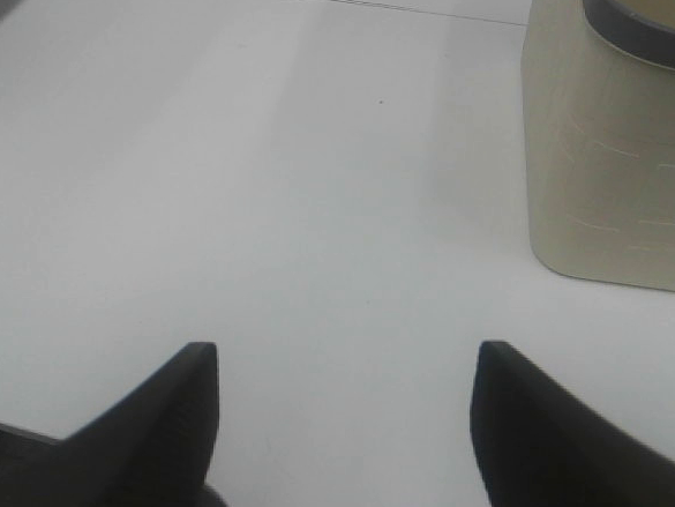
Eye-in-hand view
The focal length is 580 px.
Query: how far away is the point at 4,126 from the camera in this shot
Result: It's 21.4 inches away.
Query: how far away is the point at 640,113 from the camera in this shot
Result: It's 12.2 inches away.
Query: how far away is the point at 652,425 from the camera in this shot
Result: It's 14.6 inches away.
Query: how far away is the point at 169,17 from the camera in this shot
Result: It's 26.1 inches away.
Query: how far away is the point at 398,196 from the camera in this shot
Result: It's 19.4 inches away.
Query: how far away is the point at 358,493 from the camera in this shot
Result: It's 13.6 inches away.
